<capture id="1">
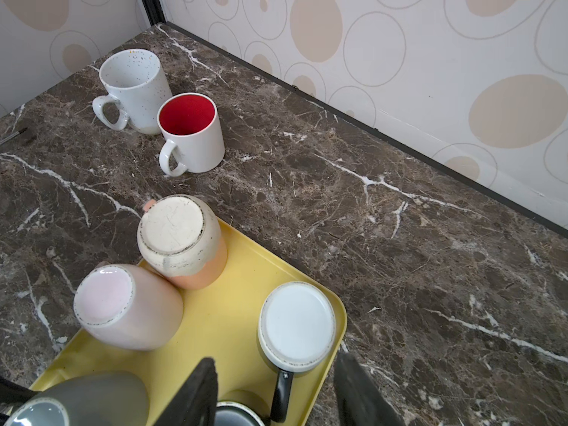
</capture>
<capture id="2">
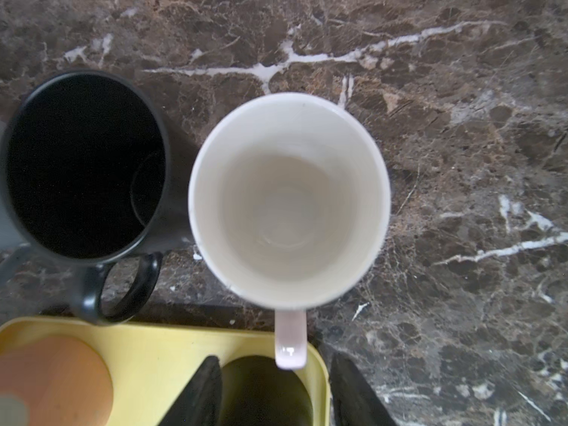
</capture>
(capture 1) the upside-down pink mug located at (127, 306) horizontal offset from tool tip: left 5.2 in
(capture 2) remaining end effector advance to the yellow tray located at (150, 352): 3.0 in
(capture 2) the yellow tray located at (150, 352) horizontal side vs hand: left
